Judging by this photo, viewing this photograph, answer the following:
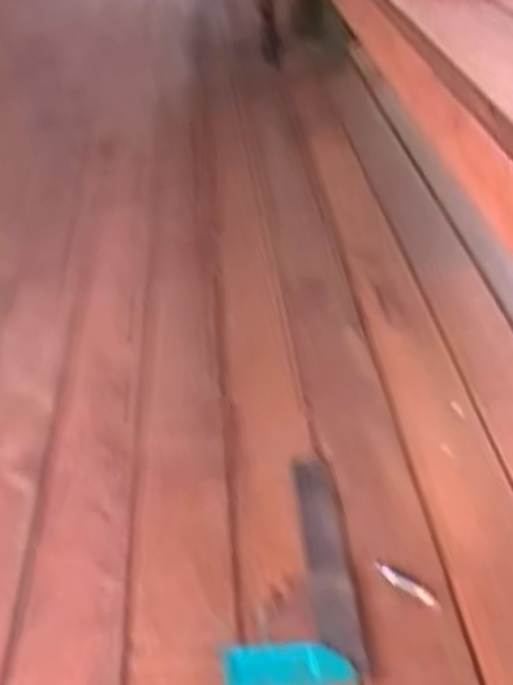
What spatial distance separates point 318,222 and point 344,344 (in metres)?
0.688

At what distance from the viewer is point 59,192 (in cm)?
151.3

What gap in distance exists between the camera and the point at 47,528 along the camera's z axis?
0.876 m

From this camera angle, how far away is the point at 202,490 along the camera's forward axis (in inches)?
36.98

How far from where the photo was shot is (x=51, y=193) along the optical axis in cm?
150.8

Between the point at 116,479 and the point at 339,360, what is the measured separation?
0.300 meters

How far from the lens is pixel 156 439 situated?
39.92 inches

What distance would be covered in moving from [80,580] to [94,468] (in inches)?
6.59

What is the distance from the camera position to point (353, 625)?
0.765 m

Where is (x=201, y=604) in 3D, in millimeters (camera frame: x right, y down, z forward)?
(-47, 223, 791)

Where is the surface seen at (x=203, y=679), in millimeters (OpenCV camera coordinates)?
(-41, 262, 720)

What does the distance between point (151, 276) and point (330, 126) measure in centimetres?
58.5

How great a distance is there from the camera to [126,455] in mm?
982

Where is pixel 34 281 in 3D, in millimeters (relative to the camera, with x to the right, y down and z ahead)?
(-318, -83, 1396)

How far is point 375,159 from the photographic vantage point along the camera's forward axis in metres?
1.837

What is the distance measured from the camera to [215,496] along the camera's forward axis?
0.931 m

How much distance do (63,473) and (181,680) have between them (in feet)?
0.980

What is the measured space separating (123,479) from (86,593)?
0.169 meters
